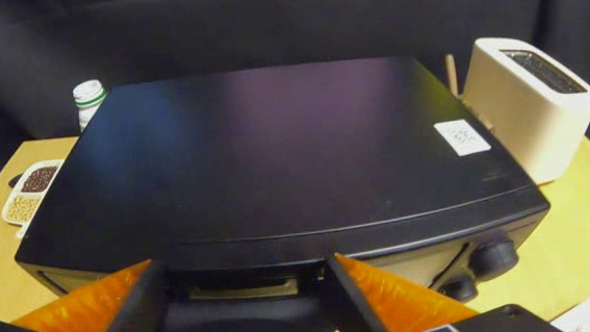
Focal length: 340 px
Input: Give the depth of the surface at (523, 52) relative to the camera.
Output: I'd estimate 421 millimeters.
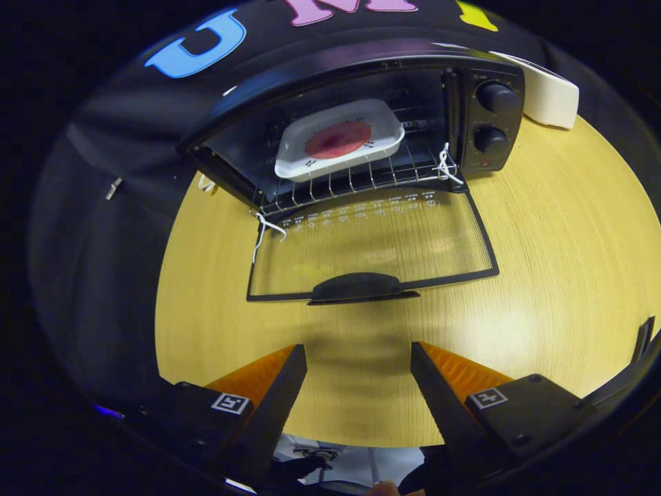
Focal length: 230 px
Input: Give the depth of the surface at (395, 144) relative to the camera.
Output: I'd estimate 199 millimeters.
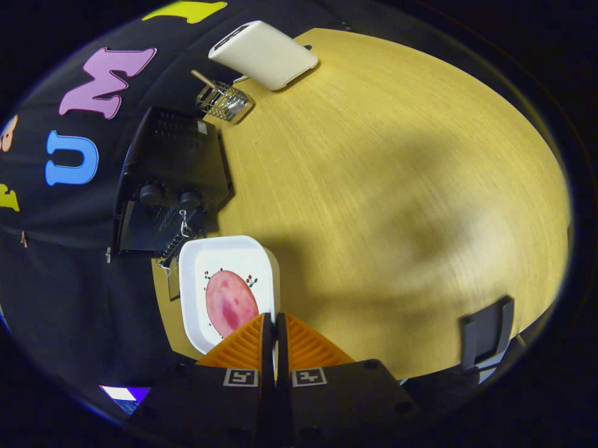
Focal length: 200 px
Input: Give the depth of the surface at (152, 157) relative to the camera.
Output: I'd estimate 226 millimeters.
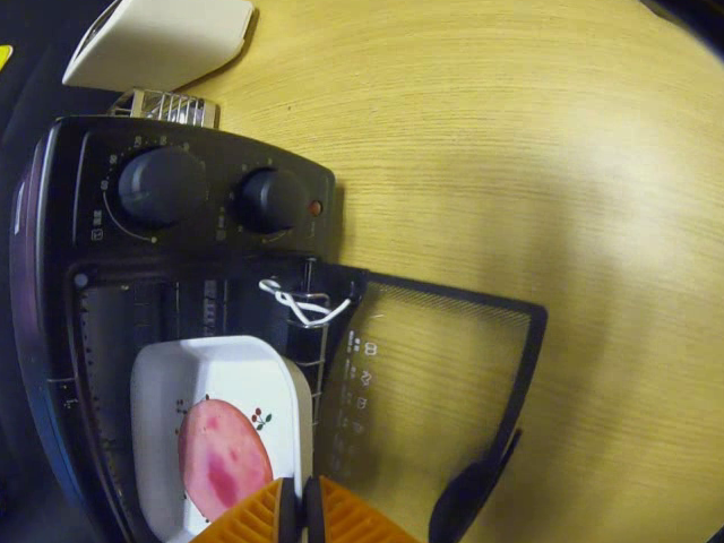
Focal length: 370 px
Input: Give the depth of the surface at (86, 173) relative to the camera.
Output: I'd estimate 111 millimeters.
